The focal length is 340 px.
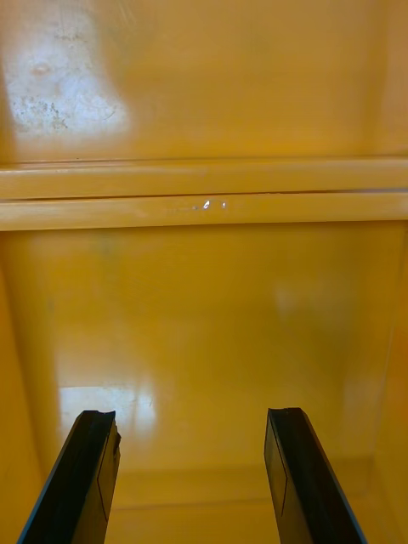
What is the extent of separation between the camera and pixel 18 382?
0.262 m

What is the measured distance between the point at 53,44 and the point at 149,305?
18.4 centimetres

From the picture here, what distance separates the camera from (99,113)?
0.720ft

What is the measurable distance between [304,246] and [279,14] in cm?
15.2

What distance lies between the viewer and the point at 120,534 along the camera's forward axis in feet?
0.984

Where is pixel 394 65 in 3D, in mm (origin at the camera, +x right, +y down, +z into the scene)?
(132, -132, 219)

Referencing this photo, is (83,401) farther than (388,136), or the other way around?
(83,401)

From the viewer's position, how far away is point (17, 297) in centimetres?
25.1

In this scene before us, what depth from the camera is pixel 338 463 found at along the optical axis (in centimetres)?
30.5

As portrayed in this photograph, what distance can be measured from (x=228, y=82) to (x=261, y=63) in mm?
25

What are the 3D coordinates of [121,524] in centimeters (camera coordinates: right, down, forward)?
(-6.9, 24.1, 30.5)

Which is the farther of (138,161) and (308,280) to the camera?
(308,280)

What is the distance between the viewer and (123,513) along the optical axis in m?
0.309

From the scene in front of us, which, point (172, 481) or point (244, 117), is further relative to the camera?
point (172, 481)

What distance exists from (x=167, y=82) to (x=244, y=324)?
0.596ft

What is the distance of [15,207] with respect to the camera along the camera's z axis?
0.170 meters

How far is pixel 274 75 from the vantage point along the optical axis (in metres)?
0.217

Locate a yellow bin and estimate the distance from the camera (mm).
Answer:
[205, 297], 256 mm
